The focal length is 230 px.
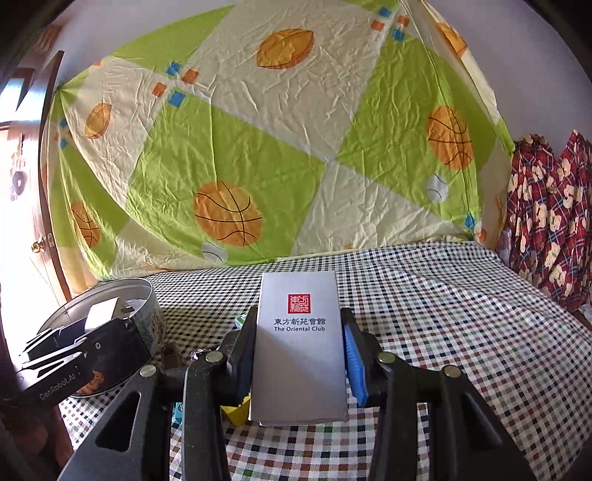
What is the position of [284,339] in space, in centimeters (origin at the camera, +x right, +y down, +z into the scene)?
(-0.6, 3.8, 9.7)

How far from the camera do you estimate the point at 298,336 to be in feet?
0.319

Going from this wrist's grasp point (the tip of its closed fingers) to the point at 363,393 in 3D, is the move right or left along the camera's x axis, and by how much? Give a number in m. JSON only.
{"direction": "right", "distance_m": 0.021}

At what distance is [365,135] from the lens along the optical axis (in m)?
0.420

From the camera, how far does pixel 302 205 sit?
1.575 ft

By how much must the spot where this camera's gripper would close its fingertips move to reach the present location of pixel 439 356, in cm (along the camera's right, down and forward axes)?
(15.0, 7.2, 6.3)

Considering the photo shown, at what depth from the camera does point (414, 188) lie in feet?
1.476

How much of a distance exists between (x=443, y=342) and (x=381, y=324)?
86 millimetres

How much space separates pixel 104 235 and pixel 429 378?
0.781m

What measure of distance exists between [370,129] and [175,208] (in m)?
0.475

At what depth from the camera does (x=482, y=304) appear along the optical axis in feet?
0.808

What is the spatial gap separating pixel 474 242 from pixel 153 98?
2.854ft

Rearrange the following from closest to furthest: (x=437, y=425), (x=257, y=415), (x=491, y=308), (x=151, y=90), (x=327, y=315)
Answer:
(x=437, y=425)
(x=257, y=415)
(x=327, y=315)
(x=491, y=308)
(x=151, y=90)

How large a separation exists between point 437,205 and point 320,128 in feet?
1.042

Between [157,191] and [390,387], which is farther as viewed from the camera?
[157,191]

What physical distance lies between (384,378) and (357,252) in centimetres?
44.8

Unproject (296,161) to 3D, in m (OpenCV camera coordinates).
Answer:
(-0.005, -0.194, 0.444)

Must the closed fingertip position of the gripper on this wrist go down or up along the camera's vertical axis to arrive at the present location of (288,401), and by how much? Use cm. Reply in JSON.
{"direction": "down", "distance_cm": 2.3}

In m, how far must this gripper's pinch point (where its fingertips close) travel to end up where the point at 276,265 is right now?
0.390

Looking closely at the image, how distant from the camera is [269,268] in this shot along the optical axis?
51.0 centimetres

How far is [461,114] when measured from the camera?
36.8 centimetres

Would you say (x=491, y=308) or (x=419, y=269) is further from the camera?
(x=419, y=269)

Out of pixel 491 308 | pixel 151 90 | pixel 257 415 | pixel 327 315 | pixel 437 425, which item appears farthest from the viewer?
pixel 151 90

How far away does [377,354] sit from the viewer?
3.04 inches

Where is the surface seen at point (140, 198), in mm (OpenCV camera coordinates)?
(-404, -143, 463)

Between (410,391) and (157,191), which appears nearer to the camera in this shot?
(410,391)

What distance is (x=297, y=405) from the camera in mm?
77
